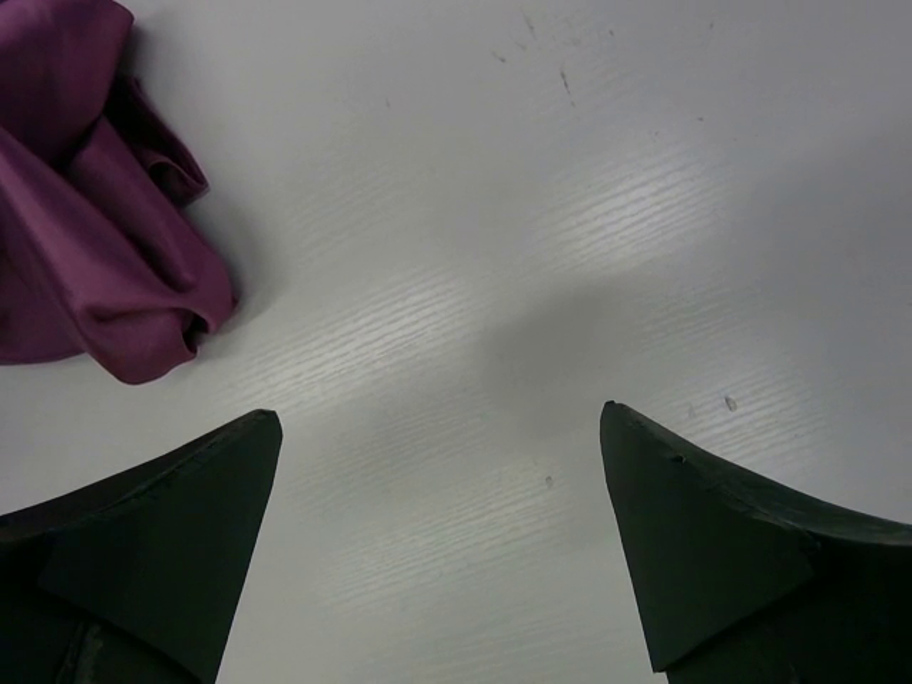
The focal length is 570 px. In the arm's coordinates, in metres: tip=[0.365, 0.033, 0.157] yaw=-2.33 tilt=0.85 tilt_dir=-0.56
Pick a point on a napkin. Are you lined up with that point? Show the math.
Napkin: at (86, 214)
Where the gripper would land if it went straight down: (507, 371)
Offset right in the image: about -0.167 m
Offset up in the image: about 0.072 m
Image right, in the arm's axes = (cos(yaw), sin(yaw)) = (cos(-2.33), sin(-2.33)) = (-0.688, -0.725)
Image up, in the arm's axes = (-sin(yaw), cos(yaw)) = (0.725, -0.688)
Move = offset right * image right + offset up * image up = -0.167 * (-0.688, -0.725) + 0.072 * (0.725, -0.688) = (0.167, 0.072) m
Goal = tip + move = (0.365, 0.033) + (0.167, 0.072) = (0.532, 0.105) m
Distance to move = sqrt(0.167^2 + 0.072^2) = 0.182 m
Lined up (within 0.02 m)? 0.182 >= 0.02, so no
